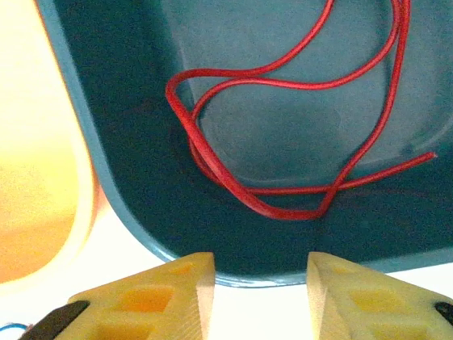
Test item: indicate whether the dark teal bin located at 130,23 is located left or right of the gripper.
Left.
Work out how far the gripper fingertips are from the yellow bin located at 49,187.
5.8 inches.
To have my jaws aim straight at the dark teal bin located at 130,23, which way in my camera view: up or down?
Up.
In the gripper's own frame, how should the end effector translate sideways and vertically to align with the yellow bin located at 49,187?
Left 4.7 inches, then down 1.0 inches.
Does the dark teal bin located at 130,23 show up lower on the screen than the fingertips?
No.
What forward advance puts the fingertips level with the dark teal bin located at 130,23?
2.9 inches.
